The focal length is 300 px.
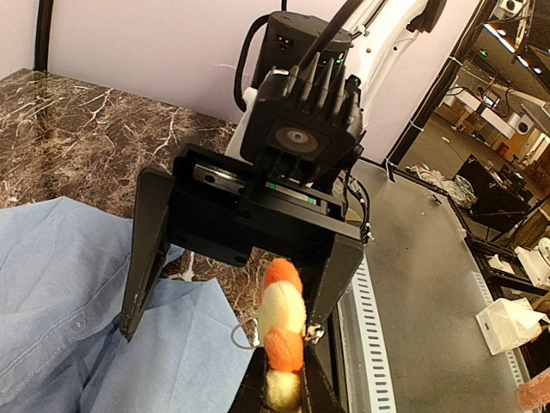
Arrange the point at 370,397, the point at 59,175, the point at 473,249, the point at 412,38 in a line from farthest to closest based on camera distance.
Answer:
the point at 473,249, the point at 59,175, the point at 412,38, the point at 370,397

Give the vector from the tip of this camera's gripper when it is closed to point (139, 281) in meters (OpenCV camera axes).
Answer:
(-0.060, -0.021, 0.025)

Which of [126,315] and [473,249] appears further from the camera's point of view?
[473,249]

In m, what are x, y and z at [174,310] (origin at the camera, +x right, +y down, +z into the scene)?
(-0.096, 0.106, 0.275)

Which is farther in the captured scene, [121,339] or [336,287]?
[121,339]

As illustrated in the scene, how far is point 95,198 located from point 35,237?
0.175 m

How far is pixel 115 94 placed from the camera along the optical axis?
56.7cm

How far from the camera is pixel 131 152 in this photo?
44.8cm

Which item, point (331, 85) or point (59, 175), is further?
point (59, 175)

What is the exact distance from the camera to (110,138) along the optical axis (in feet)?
1.496

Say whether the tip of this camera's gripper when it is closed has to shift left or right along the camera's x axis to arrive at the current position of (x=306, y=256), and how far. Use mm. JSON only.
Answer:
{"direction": "right", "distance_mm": 19}

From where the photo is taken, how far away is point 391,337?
0.360 m

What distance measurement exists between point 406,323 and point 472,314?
20.5 centimetres

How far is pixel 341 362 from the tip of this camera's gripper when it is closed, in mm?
267

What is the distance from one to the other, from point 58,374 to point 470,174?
13.457 ft

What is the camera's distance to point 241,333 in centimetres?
28.6

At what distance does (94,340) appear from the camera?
0.204 meters

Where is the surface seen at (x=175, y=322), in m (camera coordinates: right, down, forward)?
(-0.094, 0.116, 0.268)

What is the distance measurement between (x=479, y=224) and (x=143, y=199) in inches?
154.62

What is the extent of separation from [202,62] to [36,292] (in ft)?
2.021

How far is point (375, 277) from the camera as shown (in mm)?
441

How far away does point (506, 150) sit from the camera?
397.8 cm

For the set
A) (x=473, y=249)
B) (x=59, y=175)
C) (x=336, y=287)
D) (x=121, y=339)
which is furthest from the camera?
(x=473, y=249)

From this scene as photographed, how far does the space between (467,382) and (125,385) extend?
1.549 ft

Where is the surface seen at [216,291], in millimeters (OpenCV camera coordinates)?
(-57, 90, 298)

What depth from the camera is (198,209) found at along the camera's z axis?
16.3cm

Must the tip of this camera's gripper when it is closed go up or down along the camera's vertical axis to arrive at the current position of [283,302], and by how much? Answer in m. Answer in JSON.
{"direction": "up", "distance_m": 0.026}
